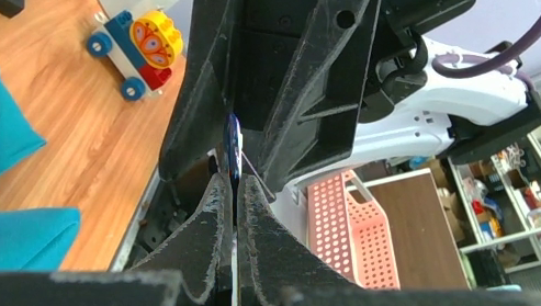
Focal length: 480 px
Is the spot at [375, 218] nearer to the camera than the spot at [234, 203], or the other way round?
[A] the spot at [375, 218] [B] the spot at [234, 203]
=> [B] the spot at [234, 203]
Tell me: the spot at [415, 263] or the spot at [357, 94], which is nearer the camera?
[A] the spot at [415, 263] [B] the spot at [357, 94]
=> [B] the spot at [357, 94]
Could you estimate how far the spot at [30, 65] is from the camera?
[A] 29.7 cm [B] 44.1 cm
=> [B] 44.1 cm
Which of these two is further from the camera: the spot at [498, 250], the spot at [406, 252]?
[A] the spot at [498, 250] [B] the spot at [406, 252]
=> [A] the spot at [498, 250]
